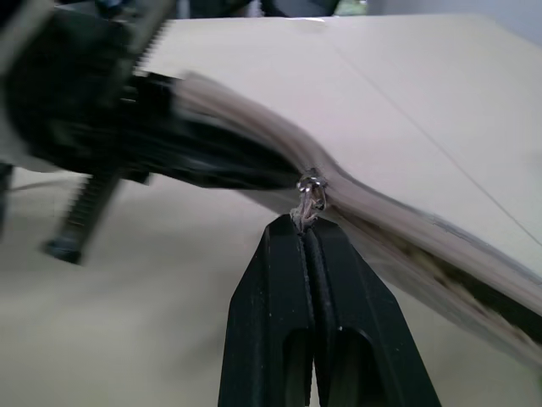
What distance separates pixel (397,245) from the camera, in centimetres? 9.4 centimetres
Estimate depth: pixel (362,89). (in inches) 16.2 inches
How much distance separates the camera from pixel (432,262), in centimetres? 9.0 centimetres
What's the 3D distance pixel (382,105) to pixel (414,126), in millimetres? 48 millimetres
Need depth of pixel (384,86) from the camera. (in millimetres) 424 millimetres
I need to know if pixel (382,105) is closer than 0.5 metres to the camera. Yes
